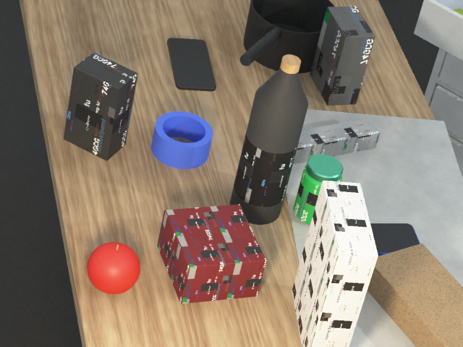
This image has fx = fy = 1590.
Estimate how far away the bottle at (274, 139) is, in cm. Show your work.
True size ~ 8.6 cm
Edges: (246, 132), (297, 145)
Size in the image = sqrt((297 - 246)**2 + (145 - 132)**2) = 53 px
Distance = focal length * true size / size in the image = 1590 * 8.6 / 53 = 258.0 cm
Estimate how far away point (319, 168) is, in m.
2.64
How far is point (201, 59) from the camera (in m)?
3.01
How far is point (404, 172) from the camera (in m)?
2.86
